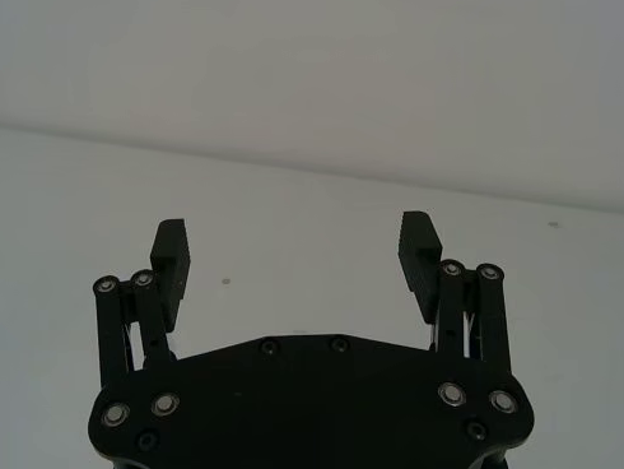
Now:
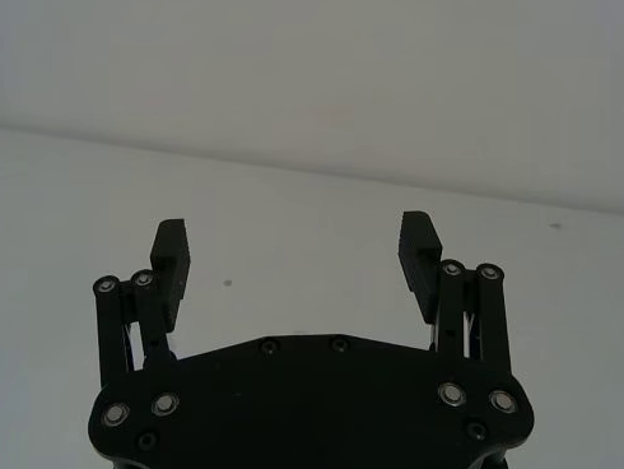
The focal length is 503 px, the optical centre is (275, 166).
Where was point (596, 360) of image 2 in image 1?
[596, 358]
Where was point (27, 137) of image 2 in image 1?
[24, 135]
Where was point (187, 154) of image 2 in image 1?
[186, 153]
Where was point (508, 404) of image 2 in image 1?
on the gripper
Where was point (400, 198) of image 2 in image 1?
[399, 196]
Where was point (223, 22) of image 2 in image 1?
[222, 20]
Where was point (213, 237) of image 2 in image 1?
[211, 236]
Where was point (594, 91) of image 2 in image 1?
[593, 89]
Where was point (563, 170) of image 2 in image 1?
[562, 168]
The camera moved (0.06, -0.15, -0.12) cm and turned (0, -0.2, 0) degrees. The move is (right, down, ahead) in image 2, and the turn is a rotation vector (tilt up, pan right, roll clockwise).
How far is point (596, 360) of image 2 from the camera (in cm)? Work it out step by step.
In image 1: (596, 358)
Lens distortion: small
Corrected for the turn = (596, 358) rotated by (0, 0.2, 0) degrees = (598, 358)
Shift in x = 598 - 596 = 2 px, too small to triangulate
Depth by eye ≈ 27.7 cm
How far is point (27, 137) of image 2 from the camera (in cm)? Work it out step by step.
In image 1: (24, 135)
Lens distortion: small
Corrected for the turn = (24, 135) rotated by (0, 0.2, 0) degrees = (26, 135)
Shift in y = 135 - 137 = -2 px, too small to triangulate
Depth by eye ≈ 53.5 cm
